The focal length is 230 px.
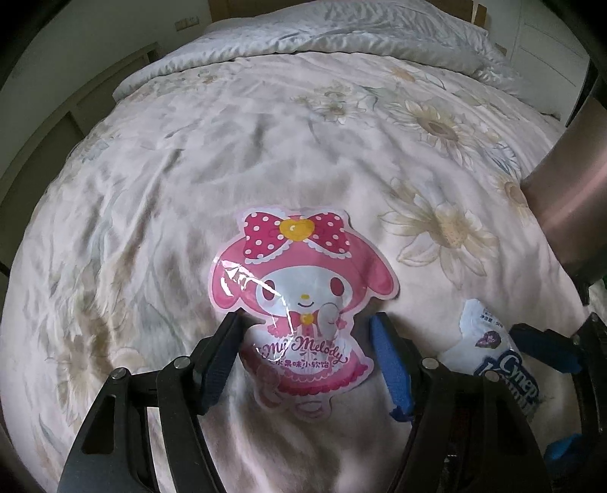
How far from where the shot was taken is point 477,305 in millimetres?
102

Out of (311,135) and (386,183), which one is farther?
(311,135)

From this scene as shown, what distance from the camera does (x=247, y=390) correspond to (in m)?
0.09

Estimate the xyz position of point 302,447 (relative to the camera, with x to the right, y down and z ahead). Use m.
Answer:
(-0.001, 0.087, 0.080)

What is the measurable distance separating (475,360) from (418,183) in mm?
127

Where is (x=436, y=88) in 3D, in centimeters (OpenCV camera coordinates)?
(21.6, -27.4, 26.3)

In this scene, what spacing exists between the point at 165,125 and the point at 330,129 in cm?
19.6

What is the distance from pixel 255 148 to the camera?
171 mm

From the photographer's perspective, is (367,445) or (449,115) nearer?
(367,445)

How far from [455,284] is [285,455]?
0.13 metres

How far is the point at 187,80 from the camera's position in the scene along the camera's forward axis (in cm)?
31.8

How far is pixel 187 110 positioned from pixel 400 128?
0.25 meters

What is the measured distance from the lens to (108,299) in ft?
0.35

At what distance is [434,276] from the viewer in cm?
11.9

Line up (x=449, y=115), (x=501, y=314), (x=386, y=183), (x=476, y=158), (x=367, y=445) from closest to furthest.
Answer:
(x=367, y=445)
(x=501, y=314)
(x=386, y=183)
(x=476, y=158)
(x=449, y=115)

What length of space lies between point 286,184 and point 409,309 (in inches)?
4.26

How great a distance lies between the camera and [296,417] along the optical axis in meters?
0.09

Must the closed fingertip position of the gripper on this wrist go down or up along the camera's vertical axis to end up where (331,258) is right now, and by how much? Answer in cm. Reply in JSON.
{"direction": "up", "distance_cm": 3.4}

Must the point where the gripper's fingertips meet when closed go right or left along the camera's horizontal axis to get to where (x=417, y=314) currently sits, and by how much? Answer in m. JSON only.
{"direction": "right", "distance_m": 0.060}

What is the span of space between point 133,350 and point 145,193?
0.12 m

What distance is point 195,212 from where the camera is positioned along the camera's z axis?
13.7 centimetres

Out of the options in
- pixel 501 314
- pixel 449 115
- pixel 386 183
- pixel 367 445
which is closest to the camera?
pixel 367 445

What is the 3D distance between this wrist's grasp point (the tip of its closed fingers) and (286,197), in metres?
0.07

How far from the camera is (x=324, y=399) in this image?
0.293 ft

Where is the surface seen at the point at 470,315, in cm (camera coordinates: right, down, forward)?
(9.1, 3.3, 10.1)

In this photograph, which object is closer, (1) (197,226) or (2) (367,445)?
(2) (367,445)

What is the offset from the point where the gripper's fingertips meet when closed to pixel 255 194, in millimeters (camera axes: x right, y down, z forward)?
(-31, -75, 15)
